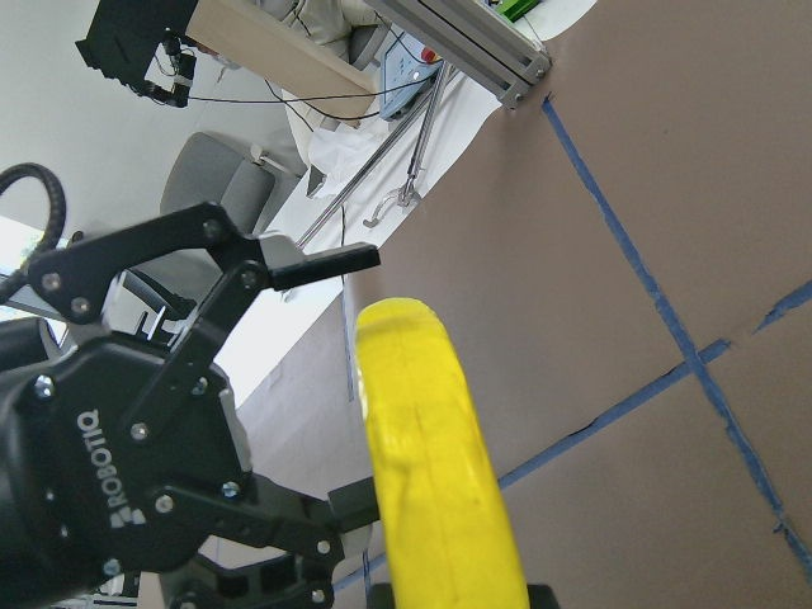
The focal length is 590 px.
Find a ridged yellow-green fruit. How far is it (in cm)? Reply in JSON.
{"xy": [452, 555], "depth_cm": 11.8}
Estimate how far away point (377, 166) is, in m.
1.143
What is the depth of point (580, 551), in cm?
41.4
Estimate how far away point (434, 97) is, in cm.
98.4
